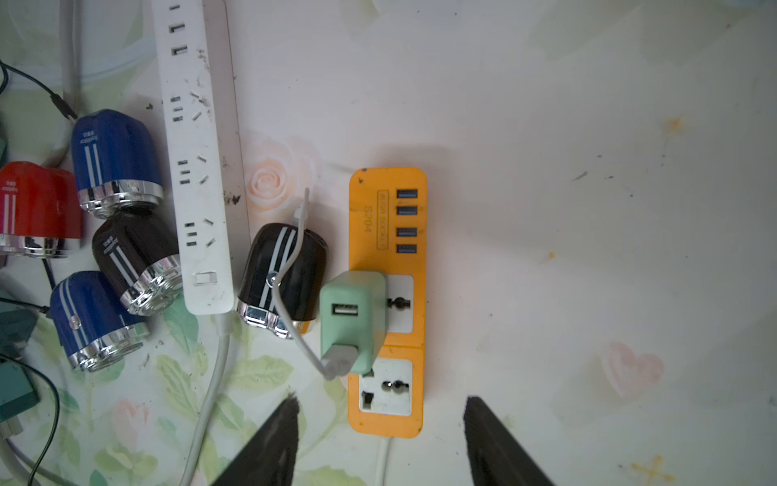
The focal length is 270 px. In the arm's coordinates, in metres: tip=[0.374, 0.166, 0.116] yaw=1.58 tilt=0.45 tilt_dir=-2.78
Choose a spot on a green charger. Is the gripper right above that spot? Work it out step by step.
Green charger: at (353, 320)
Going straight down, the gripper lands at: (403, 334)
Gap right in the image ≈ -0.019 m
Gap up in the image ≈ 0.021 m
Image right, in the arm's axes = (cos(yaw), sin(yaw)) = (cos(1.58), sin(1.58)) = (-0.009, 1.000)
Image up, in the arm's axes = (-sin(yaw), cos(yaw)) = (-1.000, -0.009)
Move = gap right × image right + gap up × image up = -0.019 × (-0.009, 1.000) + 0.021 × (-1.000, -0.009) = (-0.021, -0.019) m
Target = tip + move = (0.374, 0.166) + (-0.021, -0.019) = (0.353, 0.147) m
Length of the move = √((-0.021)² + (-0.019)²) = 0.028 m
Lined up (within 0.02 m)? 0.028 ≥ 0.02, so no
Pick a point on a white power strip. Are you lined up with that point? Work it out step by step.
White power strip: at (197, 169)
Going straight down, the gripper lands at: (403, 334)
Gap right in the image ≈ -0.148 m
Gap up in the image ≈ 0.102 m
Image right, in the arm's axes = (cos(yaw), sin(yaw)) = (cos(1.58), sin(1.58)) = (-0.009, 1.000)
Image up, in the arm's axes = (-sin(yaw), cos(yaw)) = (-1.000, -0.009)
Move = gap right × image right + gap up × image up = -0.148 × (-0.009, 1.000) + 0.102 × (-1.000, -0.009) = (-0.101, -0.149) m
Target = tip + move = (0.374, 0.166) + (-0.101, -0.149) = (0.273, 0.017) m
Length of the move = √((-0.101)² + (-0.149)²) = 0.180 m
Lined up (within 0.02 m)? 0.180 ≥ 0.02, so no
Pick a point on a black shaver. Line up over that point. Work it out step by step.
Black shaver: at (304, 280)
Going straight down, the gripper lands at: (403, 334)
Gap right in the image ≈ -0.067 m
Gap up in the image ≈ 0.031 m
Image right, in the arm's axes = (cos(yaw), sin(yaw)) = (cos(1.58), sin(1.58)) = (-0.009, 1.000)
Image up, in the arm's axes = (-sin(yaw), cos(yaw)) = (-1.000, -0.009)
Move = gap right × image right + gap up × image up = -0.067 × (-0.009, 1.000) + 0.031 × (-1.000, -0.009) = (-0.030, -0.067) m
Target = tip + move = (0.374, 0.166) + (-0.030, -0.067) = (0.344, 0.099) m
Length of the move = √((-0.030)² + (-0.067)²) = 0.073 m
Lined up already (within 0.02 m)? 0.073 ≥ 0.02, so no
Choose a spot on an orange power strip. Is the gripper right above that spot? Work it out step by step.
Orange power strip: at (387, 209)
Going straight down, the gripper lands at: (403, 334)
Gap right in the image ≈ -0.010 m
Gap up in the image ≈ 0.073 m
Image right, in the arm's axes = (cos(yaw), sin(yaw)) = (cos(1.58), sin(1.58)) = (-0.009, 1.000)
Image up, in the arm's axes = (-sin(yaw), cos(yaw)) = (-1.000, -0.009)
Move = gap right × image right + gap up × image up = -0.010 × (-0.009, 1.000) + 0.073 × (-1.000, -0.009) = (-0.073, -0.011) m
Target = tip + move = (0.374, 0.166) + (-0.073, -0.011) = (0.301, 0.155) m
Length of the move = √((-0.073)² + (-0.011)²) = 0.074 m
Lined up (within 0.02 m)? 0.074 ≥ 0.02, so no
